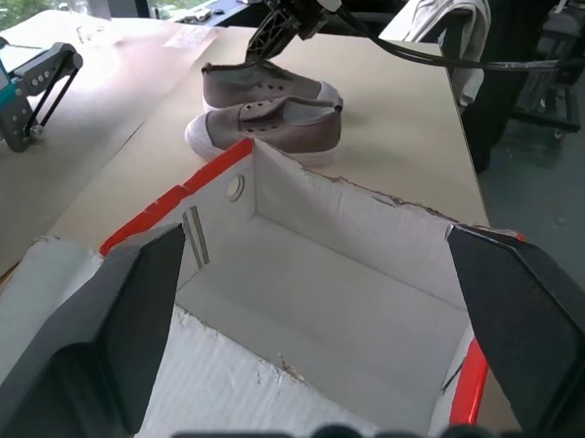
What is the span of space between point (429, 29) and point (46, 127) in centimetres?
72.0

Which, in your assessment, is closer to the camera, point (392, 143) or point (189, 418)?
point (189, 418)

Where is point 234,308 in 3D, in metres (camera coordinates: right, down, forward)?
(-0.040, 0.063, 0.270)

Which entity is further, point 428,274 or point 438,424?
point 428,274

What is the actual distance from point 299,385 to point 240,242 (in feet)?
0.550

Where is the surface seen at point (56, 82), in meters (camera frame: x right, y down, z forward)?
(-0.255, -0.148, 0.409)

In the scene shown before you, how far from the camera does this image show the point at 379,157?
39.7cm

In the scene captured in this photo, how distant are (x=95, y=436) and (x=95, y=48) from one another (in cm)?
65.9

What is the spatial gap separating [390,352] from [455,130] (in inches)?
11.22

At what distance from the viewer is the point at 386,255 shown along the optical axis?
280 mm

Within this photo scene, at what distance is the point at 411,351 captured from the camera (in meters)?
0.252

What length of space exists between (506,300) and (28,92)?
1.498 ft

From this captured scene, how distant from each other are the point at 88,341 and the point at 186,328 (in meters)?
0.119

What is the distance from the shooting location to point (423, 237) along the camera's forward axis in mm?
255

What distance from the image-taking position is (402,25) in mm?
848

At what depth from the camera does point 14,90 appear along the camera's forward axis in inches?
13.30

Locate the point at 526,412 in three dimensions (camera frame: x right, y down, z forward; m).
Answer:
(0.044, 0.036, 0.072)

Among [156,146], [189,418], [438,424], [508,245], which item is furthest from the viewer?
[156,146]

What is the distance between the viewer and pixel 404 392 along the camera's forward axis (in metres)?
0.233

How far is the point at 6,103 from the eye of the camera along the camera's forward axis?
0.332 meters

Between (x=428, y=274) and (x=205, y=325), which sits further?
(x=428, y=274)

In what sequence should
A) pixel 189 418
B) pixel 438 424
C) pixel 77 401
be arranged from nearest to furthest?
pixel 77 401, pixel 189 418, pixel 438 424

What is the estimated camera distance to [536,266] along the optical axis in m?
0.075
